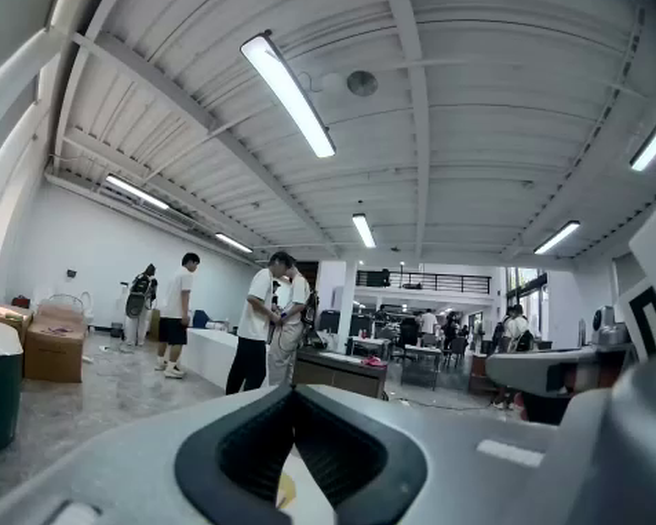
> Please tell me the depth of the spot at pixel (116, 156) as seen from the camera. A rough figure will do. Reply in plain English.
1.8 metres from the camera.
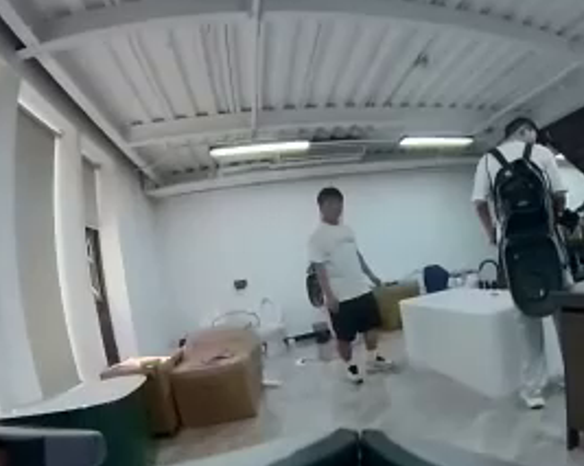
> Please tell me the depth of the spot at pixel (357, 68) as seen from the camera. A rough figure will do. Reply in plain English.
3.0 metres from the camera.
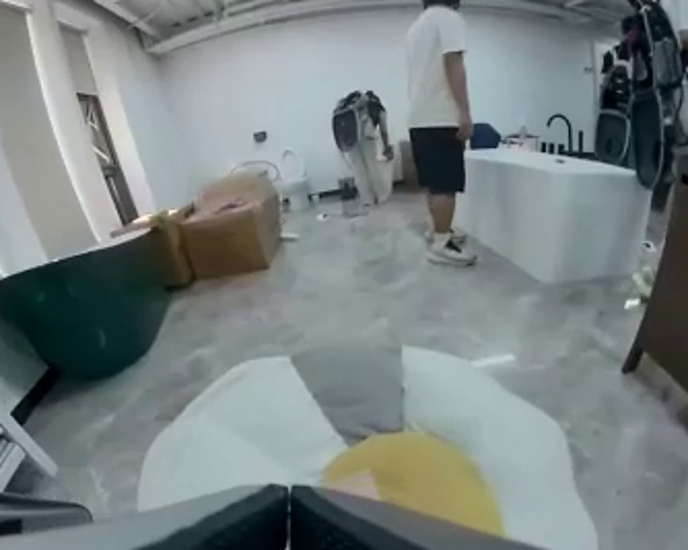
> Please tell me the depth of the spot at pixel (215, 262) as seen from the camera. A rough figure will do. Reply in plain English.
2.1 metres from the camera.
